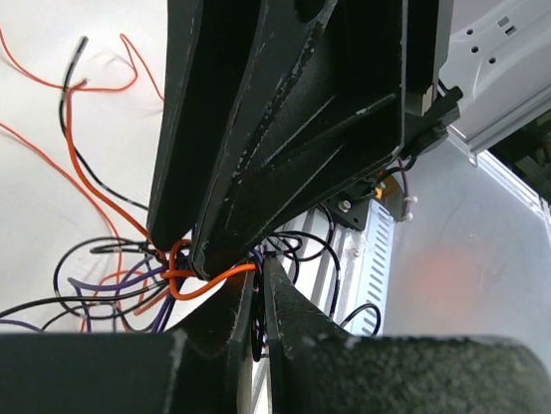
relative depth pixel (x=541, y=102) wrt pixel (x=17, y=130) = 37.4 centimetres.
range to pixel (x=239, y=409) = 7.1 centimetres.
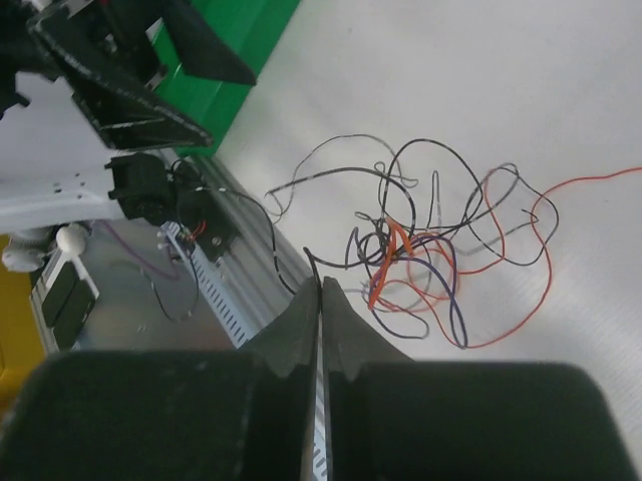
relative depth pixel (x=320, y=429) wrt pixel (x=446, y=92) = -36.2 centimetres.
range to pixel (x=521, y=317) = 37.7 centimetres.
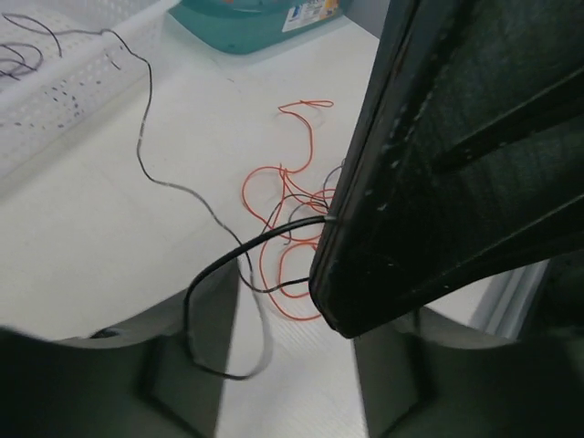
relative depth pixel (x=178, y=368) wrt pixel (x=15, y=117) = -21.6 centimetres.
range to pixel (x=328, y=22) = 60.9 centimetres.
